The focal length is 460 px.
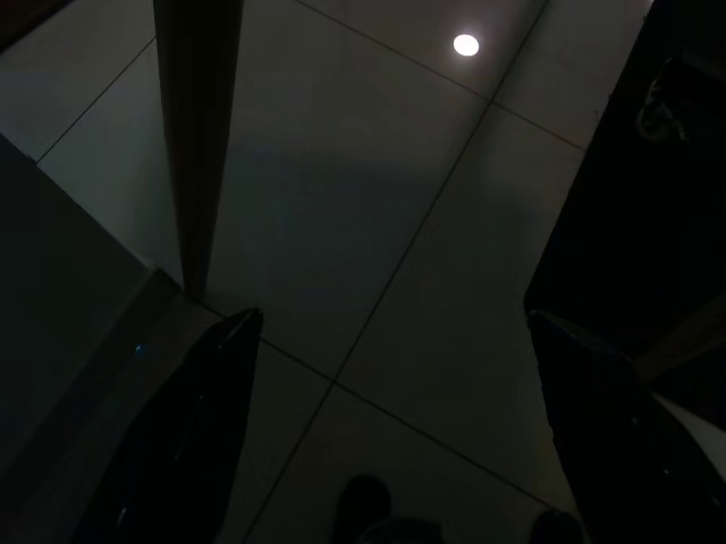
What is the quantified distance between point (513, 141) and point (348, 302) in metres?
0.441

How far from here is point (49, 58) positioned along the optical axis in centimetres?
83.0

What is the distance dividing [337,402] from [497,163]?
510 mm

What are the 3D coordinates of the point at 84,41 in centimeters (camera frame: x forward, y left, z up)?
(84.4, 52.3, 43.5)

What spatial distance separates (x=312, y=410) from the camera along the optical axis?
0.648 metres

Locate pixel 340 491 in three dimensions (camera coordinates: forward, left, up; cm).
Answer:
(61.5, 2.8, -30.2)

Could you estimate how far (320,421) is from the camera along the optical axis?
64.4 centimetres

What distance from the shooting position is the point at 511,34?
893 mm

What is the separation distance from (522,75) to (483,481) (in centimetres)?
73.2

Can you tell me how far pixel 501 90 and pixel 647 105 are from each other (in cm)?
25.9

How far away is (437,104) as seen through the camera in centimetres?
85.0

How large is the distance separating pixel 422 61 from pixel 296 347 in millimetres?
593

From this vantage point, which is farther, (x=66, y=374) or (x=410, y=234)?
(x=410, y=234)

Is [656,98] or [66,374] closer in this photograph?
[66,374]

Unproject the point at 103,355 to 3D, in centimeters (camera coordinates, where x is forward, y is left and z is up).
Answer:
(58.9, 33.9, -11.0)

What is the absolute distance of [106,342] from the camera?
0.588 m

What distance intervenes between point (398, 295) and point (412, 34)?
52.5 centimetres

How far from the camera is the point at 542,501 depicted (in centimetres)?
63.0

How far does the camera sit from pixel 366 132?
823 mm

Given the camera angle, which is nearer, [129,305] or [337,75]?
[129,305]

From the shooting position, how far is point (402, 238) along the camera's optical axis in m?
0.763
